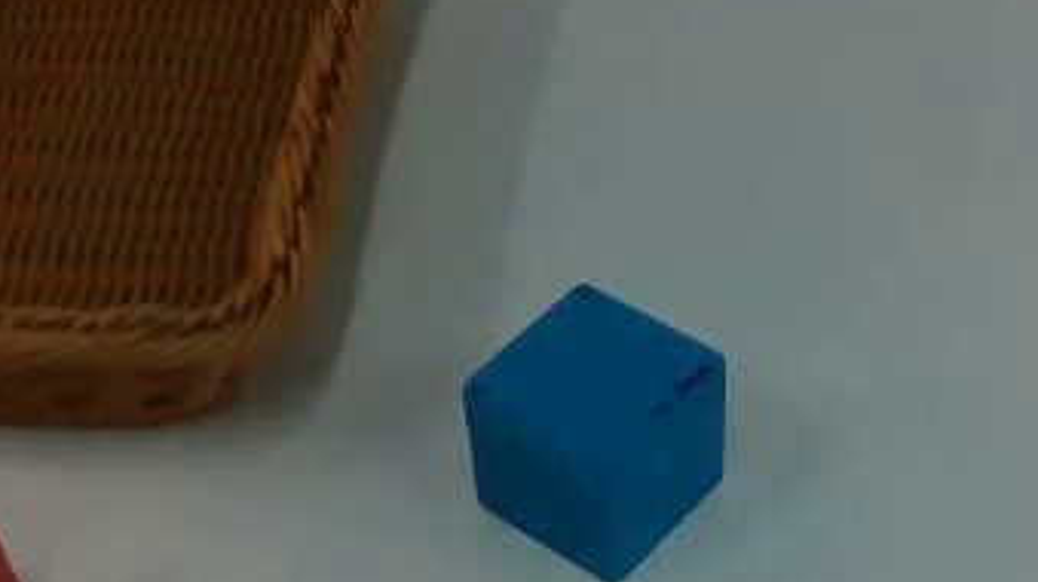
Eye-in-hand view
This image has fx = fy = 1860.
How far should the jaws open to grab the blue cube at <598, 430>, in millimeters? 71
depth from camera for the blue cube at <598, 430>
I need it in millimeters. 467
